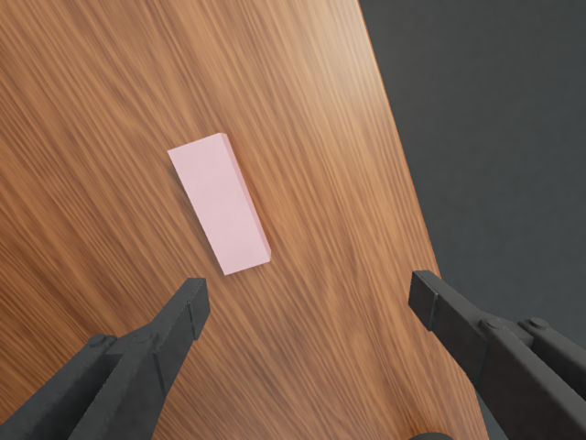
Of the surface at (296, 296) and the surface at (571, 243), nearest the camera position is the surface at (296, 296).
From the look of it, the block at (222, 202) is 20.8 centimetres from the camera.
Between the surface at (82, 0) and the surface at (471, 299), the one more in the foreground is the surface at (82, 0).
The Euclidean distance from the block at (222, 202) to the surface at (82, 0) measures 18.0 centimetres.
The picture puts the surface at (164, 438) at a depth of 32.1 centimetres.
